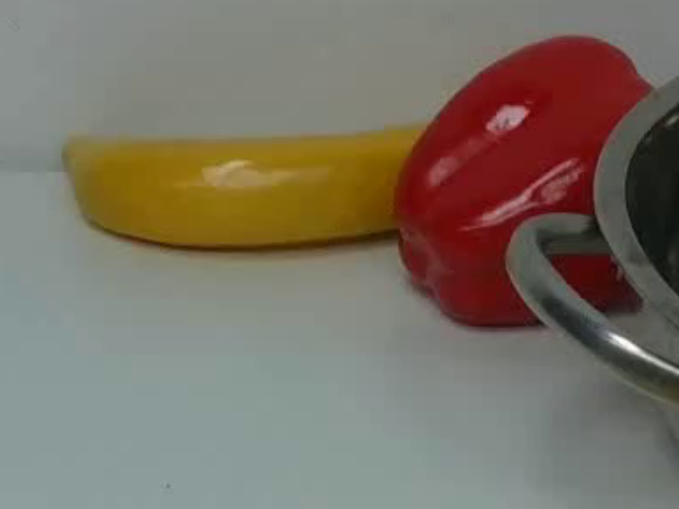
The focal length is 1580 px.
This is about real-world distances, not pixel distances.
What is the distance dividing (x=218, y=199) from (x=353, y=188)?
44mm

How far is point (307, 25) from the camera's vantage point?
1.846ft

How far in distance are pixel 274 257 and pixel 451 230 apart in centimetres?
7.7

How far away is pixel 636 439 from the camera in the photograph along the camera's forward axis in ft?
1.477

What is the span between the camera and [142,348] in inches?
18.86

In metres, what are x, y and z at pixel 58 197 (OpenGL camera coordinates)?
(-0.100, 0.021, -0.566)

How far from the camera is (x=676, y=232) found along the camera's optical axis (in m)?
0.453

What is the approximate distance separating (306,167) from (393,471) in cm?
12.7

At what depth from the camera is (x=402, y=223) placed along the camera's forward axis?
497mm

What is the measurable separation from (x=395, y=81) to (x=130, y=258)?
0.386 feet

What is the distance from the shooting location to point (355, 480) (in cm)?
42.6

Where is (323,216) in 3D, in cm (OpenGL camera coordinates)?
(-0.5, 1.2, -52.5)

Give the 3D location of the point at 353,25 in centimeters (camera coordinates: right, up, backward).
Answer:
(0.4, 7.9, -56.3)

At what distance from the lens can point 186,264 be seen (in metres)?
0.526

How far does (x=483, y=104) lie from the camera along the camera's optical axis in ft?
1.613

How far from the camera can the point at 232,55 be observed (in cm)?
56.8

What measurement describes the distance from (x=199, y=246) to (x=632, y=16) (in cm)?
17.0
